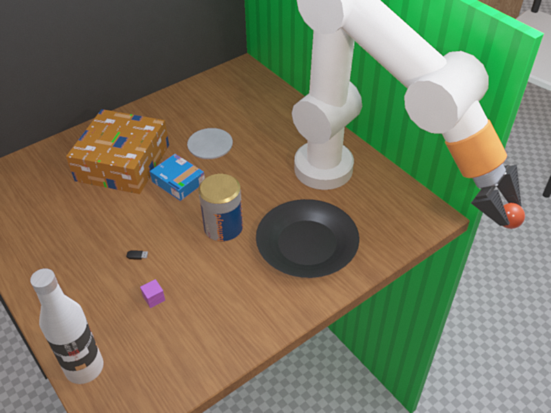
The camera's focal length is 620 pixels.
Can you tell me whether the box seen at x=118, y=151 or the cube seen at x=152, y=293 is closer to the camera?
cube
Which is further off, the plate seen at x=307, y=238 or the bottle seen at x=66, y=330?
plate
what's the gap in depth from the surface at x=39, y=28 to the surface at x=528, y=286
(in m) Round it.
0.9
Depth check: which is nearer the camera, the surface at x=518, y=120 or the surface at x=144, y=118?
surface at x=144, y=118
